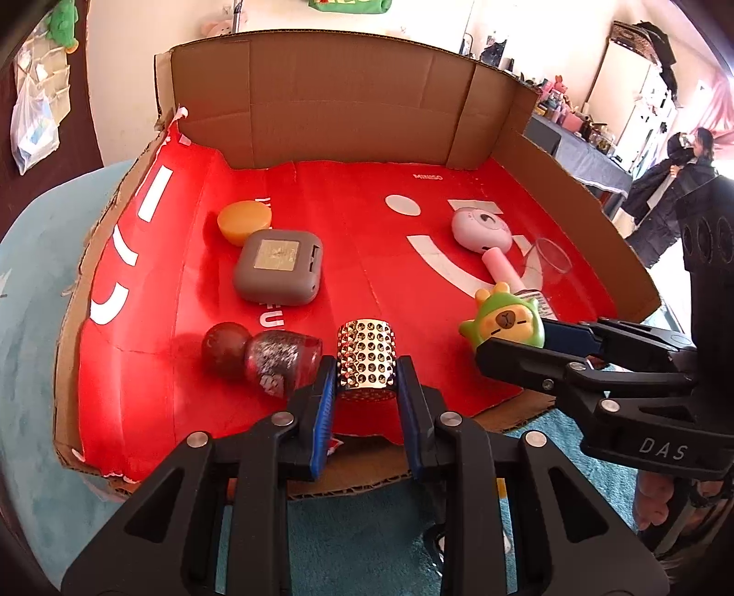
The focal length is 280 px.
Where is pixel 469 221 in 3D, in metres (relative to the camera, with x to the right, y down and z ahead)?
(0.082, -0.056, 0.206)

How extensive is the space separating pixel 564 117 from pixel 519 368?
1886mm

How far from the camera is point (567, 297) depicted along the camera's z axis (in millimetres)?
205

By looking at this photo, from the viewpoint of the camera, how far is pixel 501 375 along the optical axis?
0.11 metres

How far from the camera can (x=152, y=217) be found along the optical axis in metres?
0.14

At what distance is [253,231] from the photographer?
16.5 centimetres

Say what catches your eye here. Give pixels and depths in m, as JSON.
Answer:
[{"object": "upright studded silver cylinder", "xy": [366, 360], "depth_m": 0.107}]

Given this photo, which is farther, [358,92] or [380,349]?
[358,92]

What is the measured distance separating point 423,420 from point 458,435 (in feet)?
0.04

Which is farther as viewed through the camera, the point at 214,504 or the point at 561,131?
the point at 561,131

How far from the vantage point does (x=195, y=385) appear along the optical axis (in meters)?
0.11

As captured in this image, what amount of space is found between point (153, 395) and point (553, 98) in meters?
2.00

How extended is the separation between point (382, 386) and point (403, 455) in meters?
0.03

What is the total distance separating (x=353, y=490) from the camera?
0.240ft

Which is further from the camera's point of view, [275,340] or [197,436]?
[275,340]

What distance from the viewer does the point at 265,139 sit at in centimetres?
22.2

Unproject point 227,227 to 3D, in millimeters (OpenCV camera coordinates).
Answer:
(-89, -43, 165)

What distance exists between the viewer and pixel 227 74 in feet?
0.53
